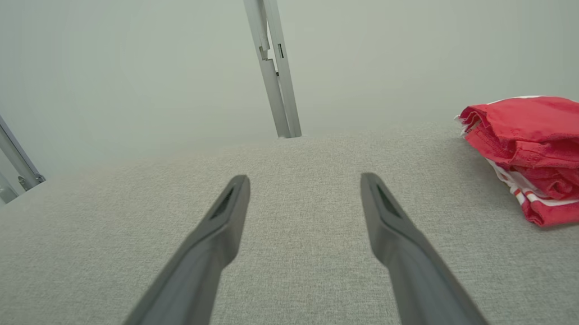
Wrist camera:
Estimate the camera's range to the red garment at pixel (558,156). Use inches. about 8.6 inches
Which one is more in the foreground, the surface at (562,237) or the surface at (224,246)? the surface at (224,246)
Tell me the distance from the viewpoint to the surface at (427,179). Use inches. about 12.3 inches
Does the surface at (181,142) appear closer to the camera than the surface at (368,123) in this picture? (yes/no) no
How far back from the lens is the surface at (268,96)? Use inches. about 31.6 inches
